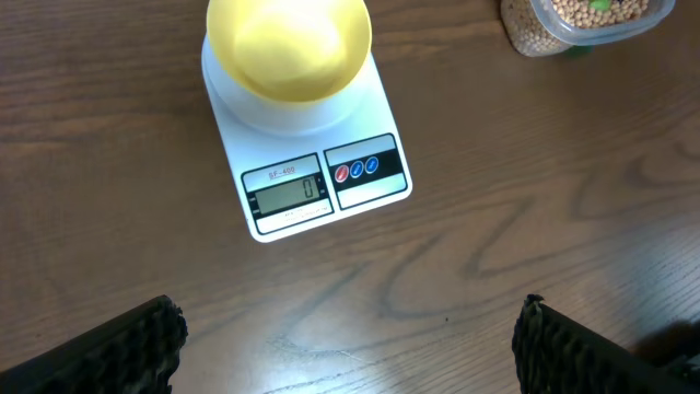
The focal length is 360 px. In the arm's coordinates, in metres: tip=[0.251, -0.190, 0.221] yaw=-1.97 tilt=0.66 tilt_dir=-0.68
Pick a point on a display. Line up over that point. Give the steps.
Display: pixel (298, 192)
Spot straight below the gripper: (297, 277)
Error right in the picture: about -0.003 m
Error up in the picture: about 0.074 m
Picture right, in the arm's axes = (cos(yaw), sin(yaw)) = (cos(-1.97), sin(-1.97)) = (-0.389, -0.921)
Picture up, in the arm's axes = (-sin(yaw), cos(yaw)) = (0.921, -0.389)
Move = error right * picture right + error up * picture up = -0.003 * (-0.389, -0.921) + 0.074 * (0.921, -0.389) = (0.069, -0.026) m
New position = tip + move = (0.251, -0.190) + (0.069, -0.026) = (0.320, -0.216) m
Distance to move = sqrt(0.069^2 + (-0.026)^2) = 0.074 m
Lined up before the move (within 0.02 m)? 0.074 >= 0.02, so no
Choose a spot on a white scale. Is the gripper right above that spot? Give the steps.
White scale: pixel (317, 175)
Spot straight below the gripper: (297, 277)
Error right in the picture: about 0.014 m
Error up in the picture: about 0.088 m
Picture right, in the arm's axes = (cos(yaw), sin(yaw)) = (cos(-1.97), sin(-1.97)) = (-0.389, -0.921)
Picture up, in the arm's axes = (-sin(yaw), cos(yaw)) = (0.921, -0.389)
Move = error right * picture right + error up * picture up = 0.014 * (-0.389, -0.921) + 0.088 * (0.921, -0.389) = (0.076, -0.047) m
New position = tip + move = (0.251, -0.190) + (0.076, -0.047) = (0.327, -0.237) m
Distance to move = sqrt(0.076^2 + (-0.047)^2) = 0.089 m
Lined up (within 0.02 m)? 0.089 >= 0.02, so no
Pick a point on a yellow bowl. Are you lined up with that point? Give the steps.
Yellow bowl: pixel (290, 44)
Spot straight below the gripper: (297, 277)
Error right in the picture: about -0.016 m
Error up in the picture: about 0.194 m
Picture right, in the arm's axes = (cos(yaw), sin(yaw)) = (cos(-1.97), sin(-1.97)) = (-0.389, -0.921)
Picture up, in the arm's axes = (-sin(yaw), cos(yaw)) = (0.921, -0.389)
Move = error right * picture right + error up * picture up = -0.016 * (-0.389, -0.921) + 0.194 * (0.921, -0.389) = (0.185, -0.061) m
New position = tip + move = (0.251, -0.190) + (0.185, -0.061) = (0.436, -0.251) m
Distance to move = sqrt(0.185^2 + (-0.061)^2) = 0.195 m
Lined up (within 0.02 m)? 0.195 >= 0.02, so no
